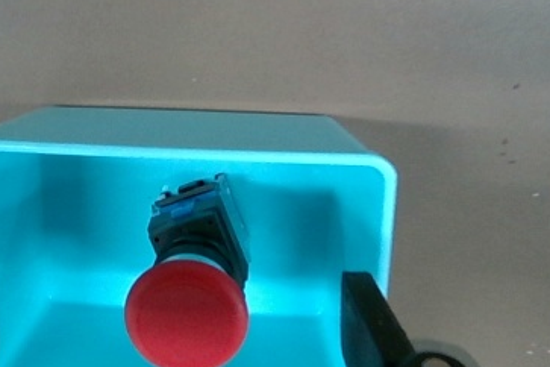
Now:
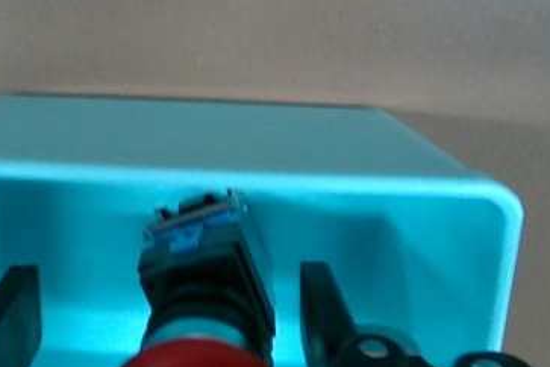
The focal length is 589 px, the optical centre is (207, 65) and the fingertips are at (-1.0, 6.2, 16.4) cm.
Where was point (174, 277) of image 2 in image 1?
[173, 233]
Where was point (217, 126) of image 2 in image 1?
[203, 125]
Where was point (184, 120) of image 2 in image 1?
[181, 122]
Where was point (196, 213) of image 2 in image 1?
[190, 192]
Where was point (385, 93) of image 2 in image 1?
[331, 104]
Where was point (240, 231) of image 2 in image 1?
[220, 200]
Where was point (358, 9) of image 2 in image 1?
[309, 42]
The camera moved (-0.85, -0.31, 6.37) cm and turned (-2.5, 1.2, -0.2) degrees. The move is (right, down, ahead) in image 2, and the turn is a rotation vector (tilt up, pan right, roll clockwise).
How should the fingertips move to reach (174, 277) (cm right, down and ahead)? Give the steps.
In image 1: (173, 233)
Lens distortion: small
Without the rotation = (173, 233) rotated by (2.5, -1.2, 0.2) degrees = (161, 206)
Parallax in y = 206 − 277 = -71 px
Pixels from centre = 206 − 65 = 141 px
Depth = (focal length × move down − pixels from centre × move ahead) / parallax = (589 × (-0.31) − 141 × 6.37) / (-71) = (-182.59 − 898.17) / (-71) = -1080.76 / (-71) = 15.2 cm
Right of the camera = (x − centre x) × depth / focal length = (174 − 207) × 15.2 / 589 = -0.9 cm
Down from the camera = (y − centre y) × depth / focal length = (277 − 65) × 15.2 / 589 = 5.5 cm
Offset = (right, down, depth) − fingertips = (-0.9, 5.5, 15.2) − (-1.0, 6.2, 16.4) = (0.1, -0.7, -1.2) cm
Is that point where the fingertips would close? yes
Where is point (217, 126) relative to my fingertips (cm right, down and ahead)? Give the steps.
In image 1: (203, 125)
Lens distortion: small
Without the rotation = (203, 125) rotated by (2.5, -1.2, 0.2) degrees = (191, 99)
Parallax in y = 99 − 126 = -27 px
Pixels from centre = 99 − 65 = 34 px
Depth = (focal length × move down − pixels from centre × move ahead) / parallax = (589 × (-0.31) − 34 × 6.37) / (-27) = (-182.59 − 216.58) / (-27) = -399.17 / (-27) = 14.8 cm
Right of the camera = (x − centre x) × depth / focal length = (217 − 207) × 14.8 / 589 = 0.3 cm
Down from the camera = (y − centre y) × depth / focal length = (126 − 65) × 14.8 / 589 = 1.5 cm
Offset = (right, down, depth) − fingertips = (0.3, 1.5, 14.8) − (-1.0, 6.2, 16.4) = (1.3, -4.7, -1.6) cm
Is that point where the fingertips would close? no
